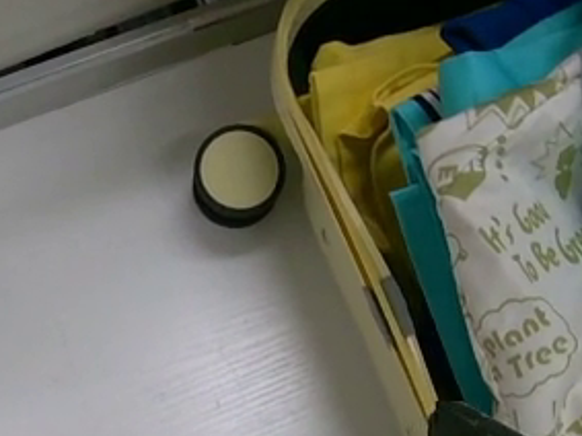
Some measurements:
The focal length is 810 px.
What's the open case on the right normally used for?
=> Carrying clothes and belongings
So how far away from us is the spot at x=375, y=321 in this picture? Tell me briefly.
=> The camera is 15.6 inches from the spot at x=375, y=321.
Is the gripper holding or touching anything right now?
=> No held object is visible in this view.
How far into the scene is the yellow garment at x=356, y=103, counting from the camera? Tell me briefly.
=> About 17.3 inches from the camera.
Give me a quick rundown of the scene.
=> A pale yellow open case on the right is packed with folded yellow, teal and blue fabric, with a white printed bag on top. A small round object with a black rim and a cream top sits beside it on a white surface. A pale rail or frame runs along the top left.
